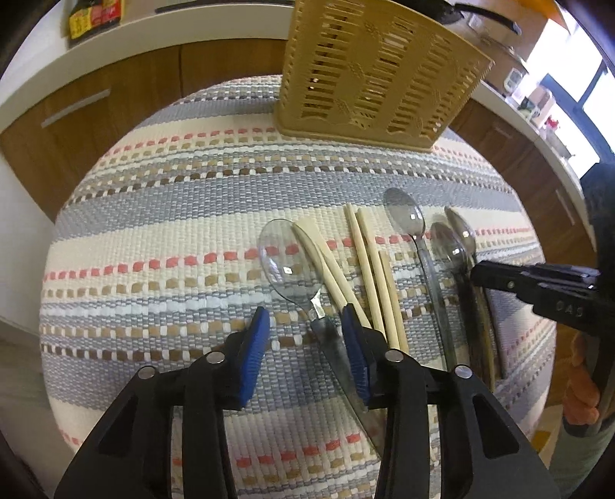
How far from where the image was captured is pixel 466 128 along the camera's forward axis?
1.464 ft

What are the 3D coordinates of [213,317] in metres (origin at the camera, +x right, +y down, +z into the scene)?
(-0.054, 0.036, 0.124)

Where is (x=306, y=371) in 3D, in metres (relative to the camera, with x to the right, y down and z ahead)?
(0.000, 0.066, 0.122)

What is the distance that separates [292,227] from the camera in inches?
6.24

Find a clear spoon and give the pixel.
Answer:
(286, 264)

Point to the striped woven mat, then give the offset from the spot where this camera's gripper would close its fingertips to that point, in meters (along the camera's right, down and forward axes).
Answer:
[153,238], offset (-0.103, -0.046, 0.004)

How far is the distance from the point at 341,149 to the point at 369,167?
0.103ft

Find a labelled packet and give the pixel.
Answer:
(96, 19)

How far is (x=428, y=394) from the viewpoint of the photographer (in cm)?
6.0

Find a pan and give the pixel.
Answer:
(488, 15)

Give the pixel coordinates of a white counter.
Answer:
(161,34)

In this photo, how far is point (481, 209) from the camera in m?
0.223

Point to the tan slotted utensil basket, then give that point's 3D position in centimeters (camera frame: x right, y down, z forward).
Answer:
(377, 73), at (5.6, -14.6, 14.2)

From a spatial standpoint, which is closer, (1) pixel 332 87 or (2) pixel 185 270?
(2) pixel 185 270

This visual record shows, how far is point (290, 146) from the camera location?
0.193 meters

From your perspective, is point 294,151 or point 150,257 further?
point 294,151

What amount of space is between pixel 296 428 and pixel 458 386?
9.4cm

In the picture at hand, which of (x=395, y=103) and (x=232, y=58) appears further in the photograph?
(x=232, y=58)

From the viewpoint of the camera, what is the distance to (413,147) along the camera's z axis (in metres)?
0.228

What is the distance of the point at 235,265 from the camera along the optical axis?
140 millimetres

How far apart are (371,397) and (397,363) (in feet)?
0.050

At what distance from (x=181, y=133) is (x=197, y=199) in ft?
0.293

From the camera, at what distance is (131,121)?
0.789ft
